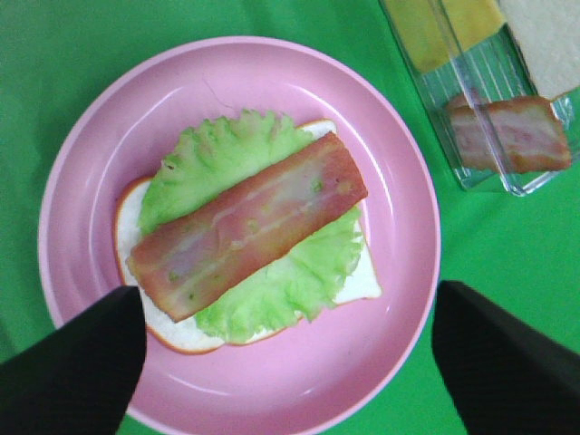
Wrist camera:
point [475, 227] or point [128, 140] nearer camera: point [128, 140]
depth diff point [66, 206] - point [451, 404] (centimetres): -9.2
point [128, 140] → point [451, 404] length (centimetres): 26.0
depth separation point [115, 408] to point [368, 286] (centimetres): 15.5
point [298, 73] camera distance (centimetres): 24.7
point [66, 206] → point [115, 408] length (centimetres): 12.8
